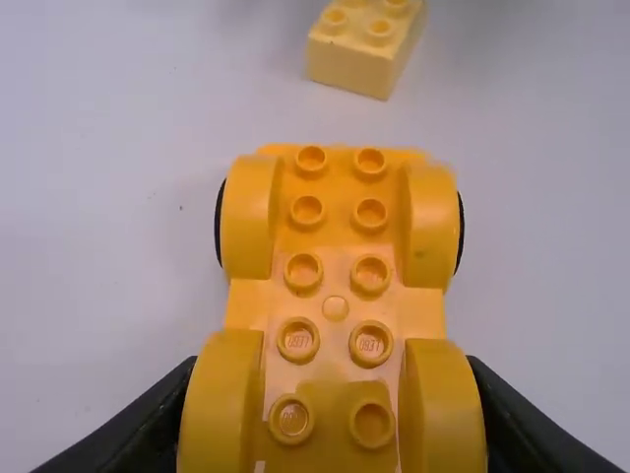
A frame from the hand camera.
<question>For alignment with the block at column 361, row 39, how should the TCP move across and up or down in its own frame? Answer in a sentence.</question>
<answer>Move the gripper 1.3 centimetres to the right and 7.7 centimetres up.</answer>
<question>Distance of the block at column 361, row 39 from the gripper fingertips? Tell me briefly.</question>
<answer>About 11.1 centimetres.</answer>
